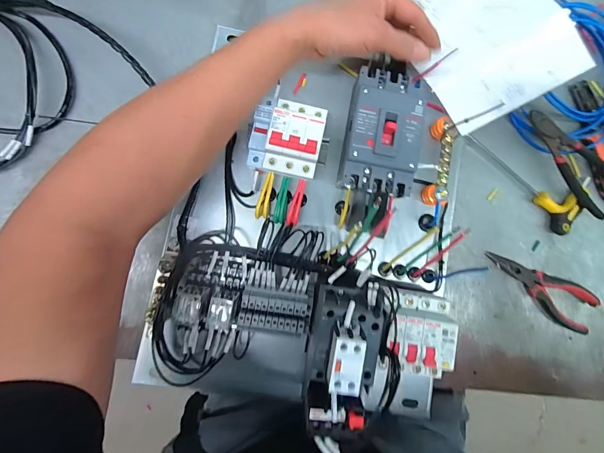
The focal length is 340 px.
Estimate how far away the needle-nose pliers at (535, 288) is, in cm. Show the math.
Edges: (485, 253), (600, 305)
Real span across the line of sight: about 15.8 cm
Span in the image = sqrt((600 - 485)^2 + (305 - 253)^2) = 126 px
Distance from the camera = focal length * real span / span in the image = 340 * 15.8 / 126 = 42.6 cm
